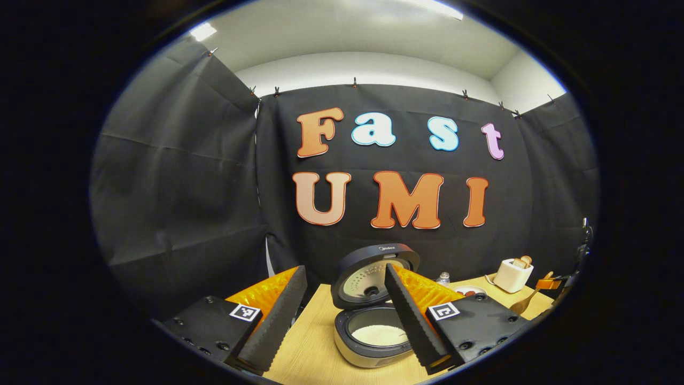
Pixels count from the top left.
How far is the spot at <485, 145> away from the spot at <409, 257>? Answer in cm. Return JSON.
Answer:
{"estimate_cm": 88}
How far is the spot at <299, 321> away from the spot at <355, 123>? Answer in cm. Return JSON.
Answer:
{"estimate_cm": 108}
How far is the spot at <401, 115> away from the spot at <207, 223>? Answer in cm. Return JSON.
Answer:
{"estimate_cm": 109}
How much further away from here is the spot at <374, 226> than the spot at <299, 321>? Answer in cm. Return JSON.
Answer:
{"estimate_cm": 33}
Check which of the spot at <355, 123> and the spot at <409, 257> is farther from the camera. Return JSON.
Answer:
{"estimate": "spot at <355, 123>"}
